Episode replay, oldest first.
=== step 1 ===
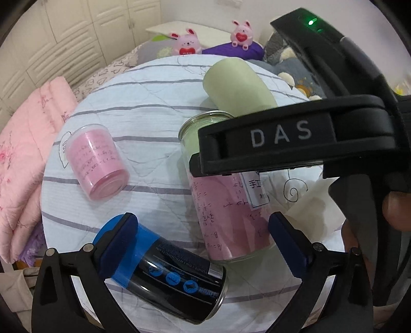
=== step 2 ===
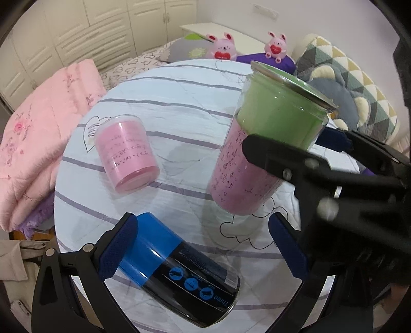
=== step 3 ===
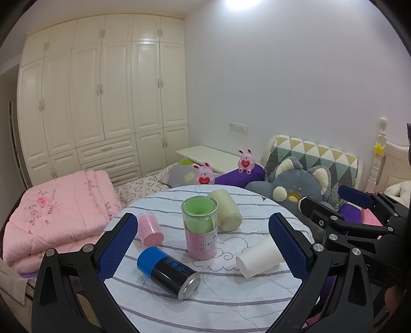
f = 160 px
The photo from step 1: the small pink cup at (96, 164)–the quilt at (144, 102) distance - 5.5 inches
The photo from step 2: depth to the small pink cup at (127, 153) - 5.5 inches
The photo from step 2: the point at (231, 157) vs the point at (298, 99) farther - the point at (231, 157)
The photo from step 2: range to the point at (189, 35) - 35.9 inches
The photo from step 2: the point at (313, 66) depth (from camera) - 21.3 inches
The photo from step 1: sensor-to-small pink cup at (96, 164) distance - 5.1 inches
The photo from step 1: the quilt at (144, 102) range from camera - 8.9 inches
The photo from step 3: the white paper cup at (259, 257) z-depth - 9.4 inches
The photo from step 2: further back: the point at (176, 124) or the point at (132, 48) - the point at (132, 48)
